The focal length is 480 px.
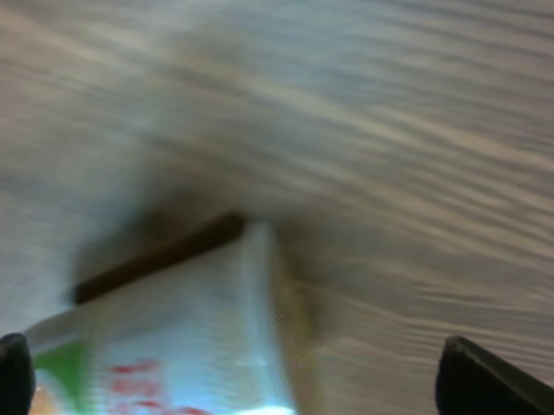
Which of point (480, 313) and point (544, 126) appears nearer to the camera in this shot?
point (544, 126)

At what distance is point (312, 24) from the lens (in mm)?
200

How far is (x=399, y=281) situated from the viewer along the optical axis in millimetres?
236

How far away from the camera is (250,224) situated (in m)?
0.219

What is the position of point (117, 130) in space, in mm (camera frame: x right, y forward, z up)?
(-70, 201, 34)

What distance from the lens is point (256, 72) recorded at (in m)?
0.202

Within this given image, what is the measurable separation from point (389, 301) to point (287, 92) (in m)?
0.112

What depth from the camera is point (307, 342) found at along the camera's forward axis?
0.782 feet

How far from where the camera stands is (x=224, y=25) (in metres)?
0.195

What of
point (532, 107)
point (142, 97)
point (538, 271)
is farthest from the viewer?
point (538, 271)

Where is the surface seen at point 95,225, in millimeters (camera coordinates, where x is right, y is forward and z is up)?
(-83, 211, -8)

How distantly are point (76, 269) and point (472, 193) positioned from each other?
18.8 centimetres

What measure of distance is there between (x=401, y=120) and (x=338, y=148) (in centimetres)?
3.0

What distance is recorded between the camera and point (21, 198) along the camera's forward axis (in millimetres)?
203

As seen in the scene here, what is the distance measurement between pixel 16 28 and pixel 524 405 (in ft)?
0.688

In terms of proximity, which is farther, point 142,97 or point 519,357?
point 519,357

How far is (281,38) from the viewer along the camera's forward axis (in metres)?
0.200

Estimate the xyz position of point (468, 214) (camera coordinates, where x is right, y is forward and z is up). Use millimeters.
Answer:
(89, 230, -3)

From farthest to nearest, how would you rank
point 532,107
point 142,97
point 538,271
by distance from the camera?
1. point 538,271
2. point 532,107
3. point 142,97

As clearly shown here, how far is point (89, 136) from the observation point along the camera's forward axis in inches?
7.87

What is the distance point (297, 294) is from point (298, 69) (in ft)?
0.344

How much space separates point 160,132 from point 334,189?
0.270 feet

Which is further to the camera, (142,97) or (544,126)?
(544,126)
